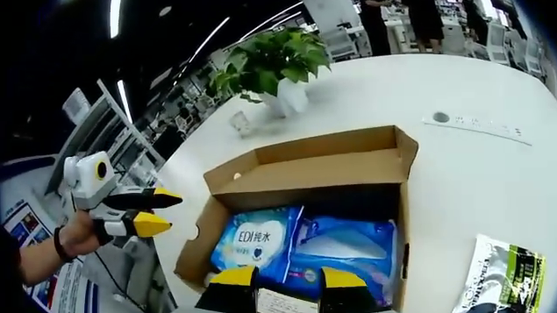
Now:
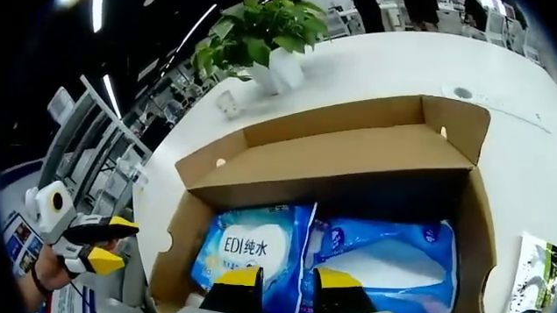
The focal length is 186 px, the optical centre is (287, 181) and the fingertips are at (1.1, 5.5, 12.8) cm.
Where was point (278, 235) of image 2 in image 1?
[278, 227]
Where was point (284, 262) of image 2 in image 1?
[281, 245]
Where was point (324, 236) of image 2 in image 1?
[308, 229]
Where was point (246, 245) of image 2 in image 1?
[255, 235]
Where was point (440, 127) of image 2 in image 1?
[400, 152]
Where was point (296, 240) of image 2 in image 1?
[289, 229]
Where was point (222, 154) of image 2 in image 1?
[238, 169]
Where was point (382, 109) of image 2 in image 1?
[363, 137]
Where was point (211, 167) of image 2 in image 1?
[230, 179]
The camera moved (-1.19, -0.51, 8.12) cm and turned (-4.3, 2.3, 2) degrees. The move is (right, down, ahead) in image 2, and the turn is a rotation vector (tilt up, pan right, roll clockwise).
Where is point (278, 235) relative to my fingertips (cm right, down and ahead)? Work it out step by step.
In image 1: (278, 227)
Lens distortion: small
With the camera's turn undone = (278, 227) rotated by (4.3, -2.3, -2) degrees = (272, 213)
Shift in y = 213 - 235 = -22 px
Pixels from centre = 213 - 181 = 32 px
Depth = (focal length * move down - pixels from centre * move ahead) / shift = (186 * (-0.51) - 32 * 8.12) / (-22) = (-94.86 - 259.84) / (-22) = -354.7 / (-22) = 16.1 cm
Right of the camera ~ -0.8 cm
Down from the camera ~ 4.9 cm
Offset = (right, down, depth) - fingertips = (-0.8, 4.9, 16.1) - (1.1, 5.5, 12.8) = (-1.9, -0.6, 3.3) cm
Is that point where the fingertips would close? no
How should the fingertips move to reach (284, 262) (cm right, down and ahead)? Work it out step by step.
In image 1: (281, 245)
Lens distortion: small
With the camera's turn undone = (281, 245) rotated by (4.3, -2.3, -2) degrees = (276, 230)
Shift in y = 230 - 262 = -32 px
Pixels from centre = 230 - 181 = 49 px
Depth = (focal length * move down - pixels from centre * move ahead) / shift = (186 * (-0.51) - 49 * 8.12) / (-32) = (-94.86 - 397.88) / (-32) = -492.74 / (-32) = 15.4 cm
Right of the camera ~ -0.2 cm
Down from the camera ~ 7.2 cm
Offset = (right, down, depth) - fingertips = (-0.2, 7.2, 15.4) - (1.1, 5.5, 12.8) = (-1.3, 1.7, 2.6) cm
Is that point where the fingertips would close? no
